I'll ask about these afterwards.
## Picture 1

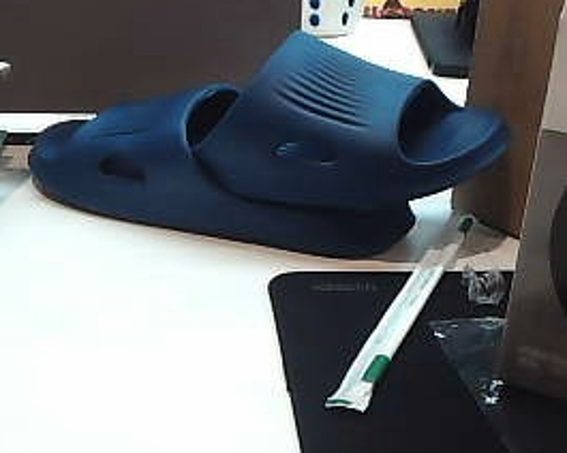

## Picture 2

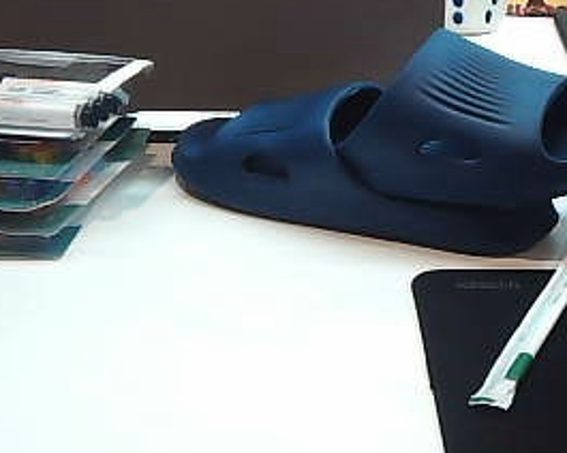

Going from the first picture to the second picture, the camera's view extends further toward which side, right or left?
left
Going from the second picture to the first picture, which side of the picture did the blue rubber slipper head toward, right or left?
left
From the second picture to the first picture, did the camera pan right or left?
right
